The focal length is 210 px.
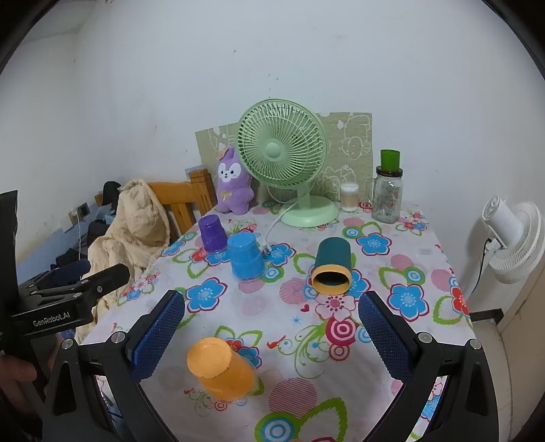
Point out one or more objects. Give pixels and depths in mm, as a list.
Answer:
- cream padded coat [133, 231]: 702 mm
- green cup [390, 159]: 423 mm
- plain white wall [170, 85]: 579 mm

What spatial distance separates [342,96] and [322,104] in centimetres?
6.7

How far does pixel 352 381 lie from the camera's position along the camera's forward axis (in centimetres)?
20.2

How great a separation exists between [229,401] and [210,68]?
0.847 m

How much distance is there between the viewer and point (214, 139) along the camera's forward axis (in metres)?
0.671

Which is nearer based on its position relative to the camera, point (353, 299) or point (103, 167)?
point (353, 299)

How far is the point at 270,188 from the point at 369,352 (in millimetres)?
595

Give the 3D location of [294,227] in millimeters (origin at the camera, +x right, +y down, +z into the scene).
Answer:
(63, -14, 549)

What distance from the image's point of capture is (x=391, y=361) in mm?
65

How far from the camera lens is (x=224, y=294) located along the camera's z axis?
1.239ft

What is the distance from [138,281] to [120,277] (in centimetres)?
36.8

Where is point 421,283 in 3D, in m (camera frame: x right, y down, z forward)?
(0.279, 0.094, 0.307)

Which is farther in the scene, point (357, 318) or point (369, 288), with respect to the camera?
point (369, 288)

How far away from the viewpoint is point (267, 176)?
47.8 centimetres

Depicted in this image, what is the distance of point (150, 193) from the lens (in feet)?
2.639

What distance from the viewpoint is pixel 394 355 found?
6.4 cm

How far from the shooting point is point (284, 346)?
26.8 cm

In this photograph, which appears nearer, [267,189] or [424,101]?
[424,101]
